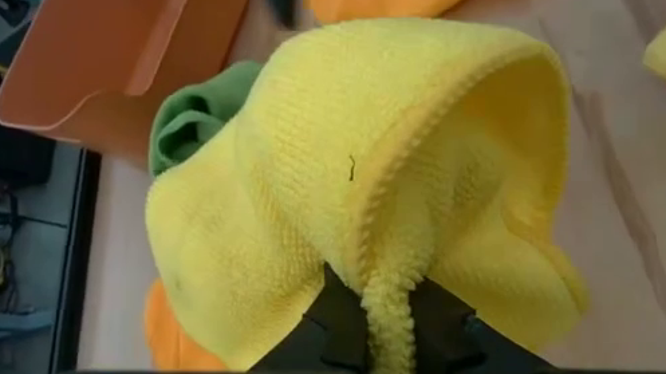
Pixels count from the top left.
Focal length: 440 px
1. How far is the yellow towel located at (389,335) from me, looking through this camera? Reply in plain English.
The depth at the yellow towel located at (389,335) is 7.6 cm.
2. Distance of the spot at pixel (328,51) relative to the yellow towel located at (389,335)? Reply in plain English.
A string stretched from the yellow towel located at (389,335) to the spot at pixel (328,51) would measure 6.5 cm.
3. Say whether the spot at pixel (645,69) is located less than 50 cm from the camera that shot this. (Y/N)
Y
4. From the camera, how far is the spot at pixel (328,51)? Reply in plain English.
From the lens, the spot at pixel (328,51) is about 10.3 cm away.
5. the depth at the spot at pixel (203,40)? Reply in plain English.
Measured from the camera, the spot at pixel (203,40) is 43.6 cm away.
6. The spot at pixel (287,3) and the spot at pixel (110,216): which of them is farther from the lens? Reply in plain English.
Measured from the camera, the farther of the spot at pixel (287,3) and the spot at pixel (110,216) is the spot at pixel (110,216).
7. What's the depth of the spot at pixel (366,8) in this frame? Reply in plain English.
From the lens, the spot at pixel (366,8) is about 35.9 cm away.
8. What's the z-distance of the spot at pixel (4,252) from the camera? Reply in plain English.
The estimated depth of the spot at pixel (4,252) from the camera is 254.1 cm.
